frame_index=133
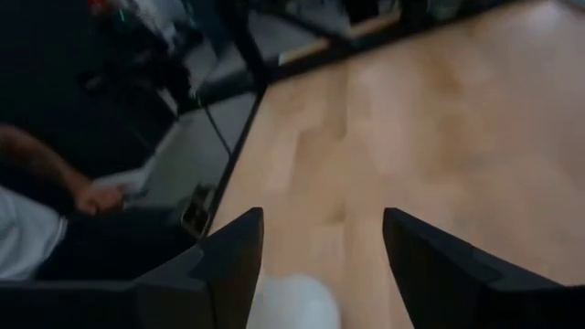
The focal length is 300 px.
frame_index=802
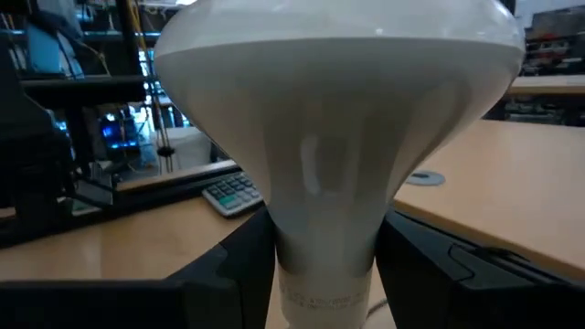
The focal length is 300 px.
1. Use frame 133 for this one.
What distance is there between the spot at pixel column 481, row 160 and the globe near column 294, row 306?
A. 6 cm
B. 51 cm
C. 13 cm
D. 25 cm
D. 25 cm
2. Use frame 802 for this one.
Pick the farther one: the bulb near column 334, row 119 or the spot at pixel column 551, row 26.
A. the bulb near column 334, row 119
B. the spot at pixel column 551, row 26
B. the spot at pixel column 551, row 26
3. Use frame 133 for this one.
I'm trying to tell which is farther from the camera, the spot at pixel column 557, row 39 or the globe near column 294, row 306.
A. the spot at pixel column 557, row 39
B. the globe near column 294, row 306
A. the spot at pixel column 557, row 39
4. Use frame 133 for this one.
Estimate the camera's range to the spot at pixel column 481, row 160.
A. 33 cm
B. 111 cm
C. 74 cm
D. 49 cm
A. 33 cm
